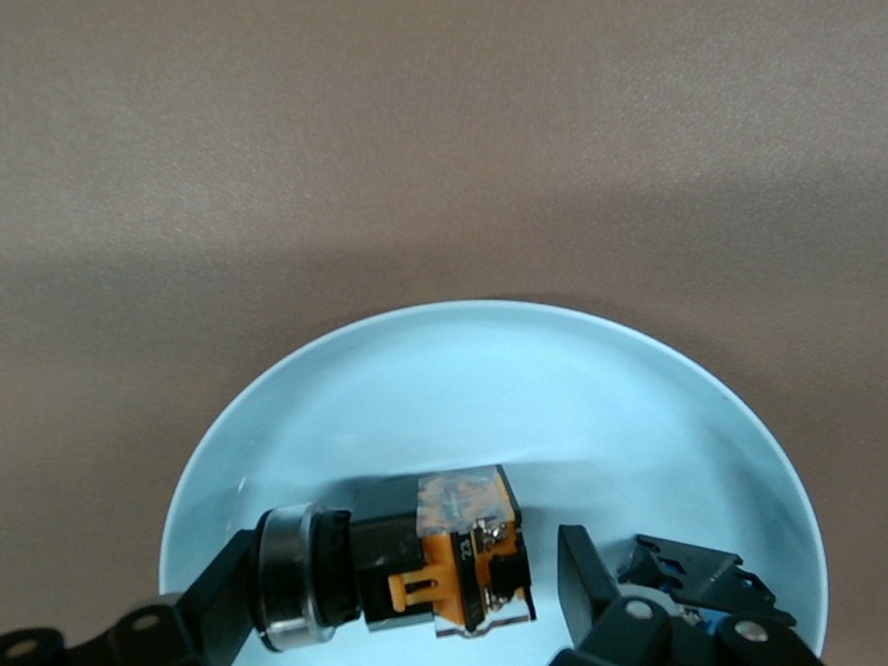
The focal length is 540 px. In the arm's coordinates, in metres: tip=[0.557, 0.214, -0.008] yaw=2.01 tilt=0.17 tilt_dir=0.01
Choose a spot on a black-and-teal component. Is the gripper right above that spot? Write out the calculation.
Black-and-teal component: at (475, 552)
Where the gripper would land: (414, 542)
Gap right in the picture ≈ 0.019 m
Gap up in the picture ≈ 0.020 m
Picture right, in the arm's axes = (cos(yaw), sin(yaw)) = (cos(2.01), sin(2.01)) = (-0.425, 0.905)
Picture up, in the arm's axes = (-sin(yaw), cos(yaw)) = (-0.905, -0.425)
Move = gap right × picture right + gap up × picture up = 0.019 × (-0.425, 0.905) + 0.020 × (-0.905, -0.425) = (-0.026, 0.009) m
New position = tip + move = (0.557, 0.214) + (-0.026, 0.009) = (0.531, 0.223) m
Length of the move = √((-0.026)² + 0.009²) = 0.028 m
Lined up (within 0.02 m)? 0.028 ≥ 0.02, so no
